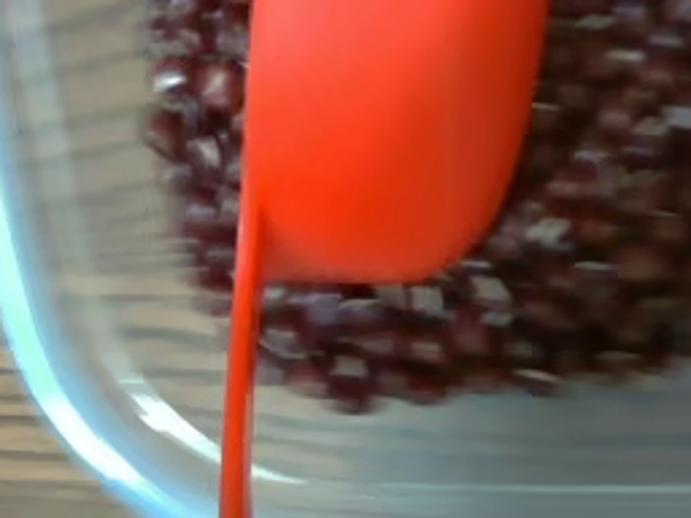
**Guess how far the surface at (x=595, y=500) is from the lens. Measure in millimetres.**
about 174 mm

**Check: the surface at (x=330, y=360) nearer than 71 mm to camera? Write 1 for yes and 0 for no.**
0

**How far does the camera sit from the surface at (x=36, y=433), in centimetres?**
about 20.6 cm

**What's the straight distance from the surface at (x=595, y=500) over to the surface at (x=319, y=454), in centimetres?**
about 5.6 cm

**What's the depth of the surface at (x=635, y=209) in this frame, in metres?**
about 0.129 m

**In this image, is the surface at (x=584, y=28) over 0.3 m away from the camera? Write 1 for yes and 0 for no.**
0

